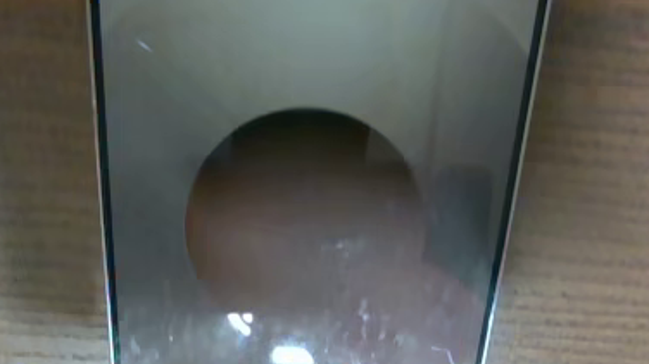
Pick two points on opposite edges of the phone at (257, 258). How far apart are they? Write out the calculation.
Physical size ≈ 7.7 cm
Edges: (107, 258), (501, 258)
Size in pixels = 501 - 107 = 394 px
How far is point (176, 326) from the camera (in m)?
0.114
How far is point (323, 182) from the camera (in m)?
0.104
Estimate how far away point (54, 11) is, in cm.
10.2
